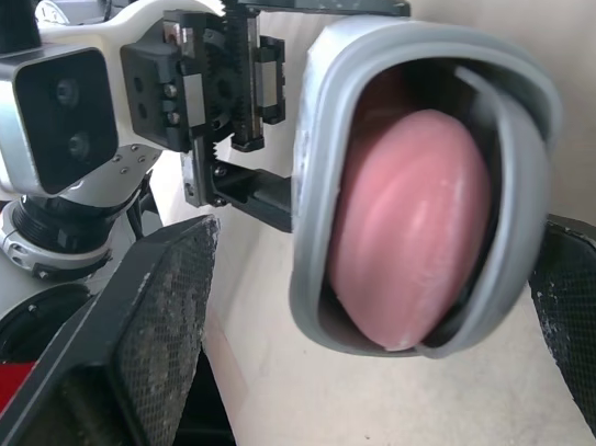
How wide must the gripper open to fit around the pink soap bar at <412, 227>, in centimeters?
2.4
